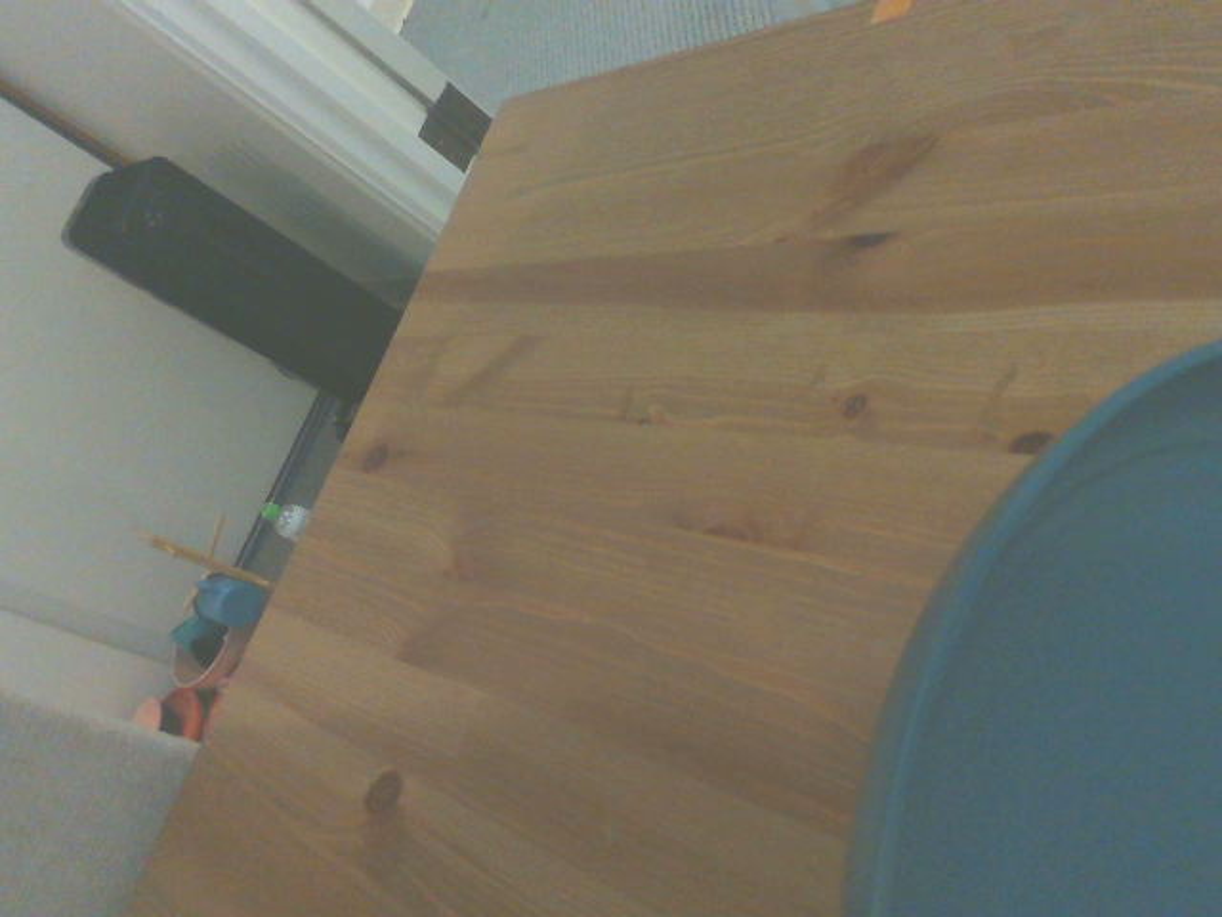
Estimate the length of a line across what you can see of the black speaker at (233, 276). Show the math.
True size ~ 21.5 cm
Edges: (207, 324), (264, 224)
Apparent size = sqrt((264 - 207)**2 + (324 - 224)**2) = 115 px
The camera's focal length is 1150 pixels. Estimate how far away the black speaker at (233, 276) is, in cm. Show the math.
Distance = focal length * true size / apparent size = 1150 * 21.5 / 115 = 215.0 cm
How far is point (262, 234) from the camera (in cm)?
216.1
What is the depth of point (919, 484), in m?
0.411
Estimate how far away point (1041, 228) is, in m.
0.426
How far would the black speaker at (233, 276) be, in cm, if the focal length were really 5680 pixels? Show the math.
Distance = focal length * true size / apparent size = 5680 * 21.5 / 115 = 1061.9 cm
